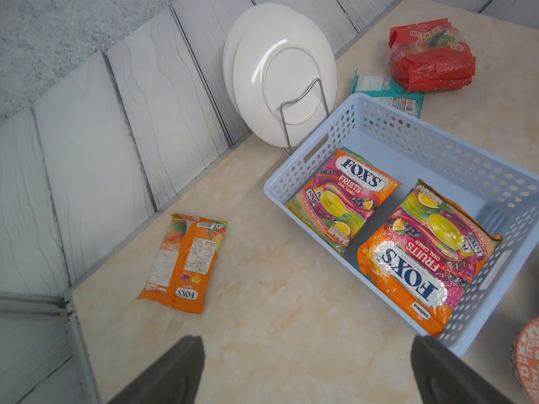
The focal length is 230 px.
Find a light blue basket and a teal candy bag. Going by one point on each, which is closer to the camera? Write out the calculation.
Light blue basket: at (513, 201), depth ≈ 33.3 cm
Teal candy bag: at (381, 87), depth ≈ 48.5 cm
Compare the depths: 33.3 < 48.5
Closer: light blue basket
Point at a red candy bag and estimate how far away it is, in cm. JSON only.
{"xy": [431, 59], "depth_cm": 43.8}
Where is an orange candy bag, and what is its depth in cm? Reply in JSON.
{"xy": [179, 276], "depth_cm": 41.2}
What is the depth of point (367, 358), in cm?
32.3
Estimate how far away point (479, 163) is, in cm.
33.4
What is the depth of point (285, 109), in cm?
39.0
